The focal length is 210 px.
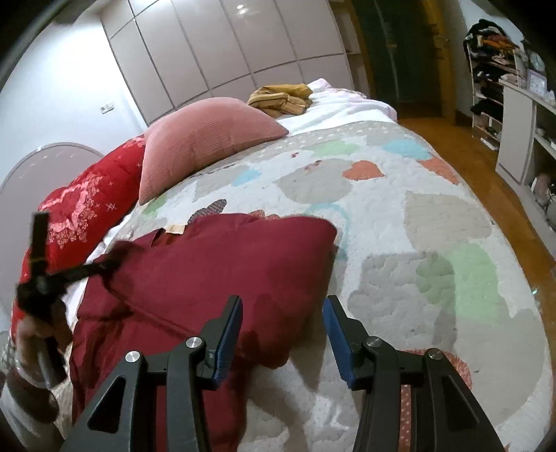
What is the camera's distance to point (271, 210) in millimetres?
298

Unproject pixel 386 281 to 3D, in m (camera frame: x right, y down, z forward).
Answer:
(0.097, 0.032, 0.175)

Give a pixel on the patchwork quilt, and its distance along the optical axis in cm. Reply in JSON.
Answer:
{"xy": [434, 222], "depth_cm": 19.6}

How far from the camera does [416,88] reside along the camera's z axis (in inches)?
70.28

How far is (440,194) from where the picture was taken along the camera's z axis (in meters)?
0.22

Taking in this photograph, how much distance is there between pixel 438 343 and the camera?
0.12m

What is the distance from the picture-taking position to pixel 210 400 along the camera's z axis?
5.47 inches

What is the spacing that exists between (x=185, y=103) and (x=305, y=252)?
2255 mm

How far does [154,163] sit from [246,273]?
43.5 cm

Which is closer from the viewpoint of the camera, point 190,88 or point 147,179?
point 147,179

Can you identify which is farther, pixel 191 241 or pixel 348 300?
pixel 191 241

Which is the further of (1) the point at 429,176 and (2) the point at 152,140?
(2) the point at 152,140

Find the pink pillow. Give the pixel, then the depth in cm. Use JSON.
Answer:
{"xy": [205, 146], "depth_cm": 46.0}

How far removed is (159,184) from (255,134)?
26.8 centimetres

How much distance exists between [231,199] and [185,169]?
0.22 metres

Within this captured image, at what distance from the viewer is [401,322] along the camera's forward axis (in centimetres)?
14.6

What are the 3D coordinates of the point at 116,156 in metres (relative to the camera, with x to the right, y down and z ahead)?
(-0.589, -0.326, 0.558)

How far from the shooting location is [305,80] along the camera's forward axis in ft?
4.79

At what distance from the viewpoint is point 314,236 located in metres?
0.19
